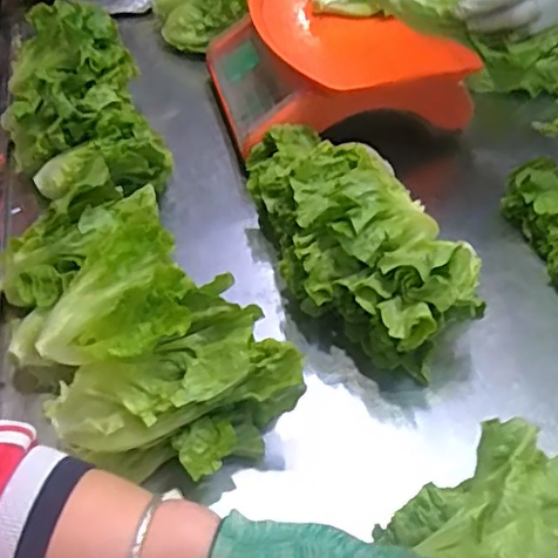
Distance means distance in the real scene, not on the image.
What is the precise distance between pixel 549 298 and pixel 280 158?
1.056 ft

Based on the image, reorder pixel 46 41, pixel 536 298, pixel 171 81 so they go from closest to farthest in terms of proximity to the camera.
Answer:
pixel 536 298, pixel 46 41, pixel 171 81

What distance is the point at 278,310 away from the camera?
2.304 ft

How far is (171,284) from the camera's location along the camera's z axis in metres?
0.52

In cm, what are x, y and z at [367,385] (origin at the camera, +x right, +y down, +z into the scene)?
(8.1, 9.7, 61.3)

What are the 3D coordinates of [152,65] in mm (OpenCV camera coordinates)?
(-192, -326, 1023)

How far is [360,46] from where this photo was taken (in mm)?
838

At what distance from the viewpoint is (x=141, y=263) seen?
574 mm

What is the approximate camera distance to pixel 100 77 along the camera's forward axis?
0.77 metres

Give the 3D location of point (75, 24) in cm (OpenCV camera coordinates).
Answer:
(-23.1, -28.9, 76.1)

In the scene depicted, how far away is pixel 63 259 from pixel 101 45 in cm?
31.9

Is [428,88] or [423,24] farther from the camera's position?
[428,88]

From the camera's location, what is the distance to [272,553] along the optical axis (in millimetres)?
327

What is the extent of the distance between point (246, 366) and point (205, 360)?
0.03m

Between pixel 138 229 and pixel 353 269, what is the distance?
19.4 cm

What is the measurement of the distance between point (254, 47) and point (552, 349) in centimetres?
52.9

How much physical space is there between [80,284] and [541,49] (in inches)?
27.88

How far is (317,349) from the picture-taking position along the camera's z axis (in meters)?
0.64

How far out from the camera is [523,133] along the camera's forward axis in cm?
95.0

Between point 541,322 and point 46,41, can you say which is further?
point 46,41

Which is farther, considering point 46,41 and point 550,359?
point 46,41

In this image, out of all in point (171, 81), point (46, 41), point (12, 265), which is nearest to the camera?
point (12, 265)

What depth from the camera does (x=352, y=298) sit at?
23.98 inches
